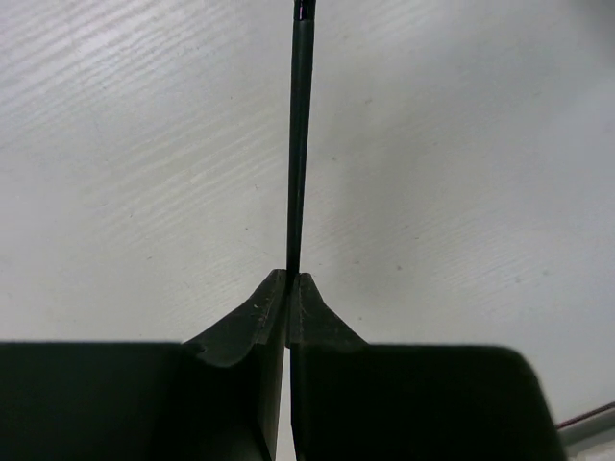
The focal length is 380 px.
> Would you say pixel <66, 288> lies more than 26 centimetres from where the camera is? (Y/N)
N
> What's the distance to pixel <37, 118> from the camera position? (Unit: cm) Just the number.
16.8
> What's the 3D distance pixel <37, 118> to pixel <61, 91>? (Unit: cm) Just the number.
1.7
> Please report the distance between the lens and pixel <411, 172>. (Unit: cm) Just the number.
19.5
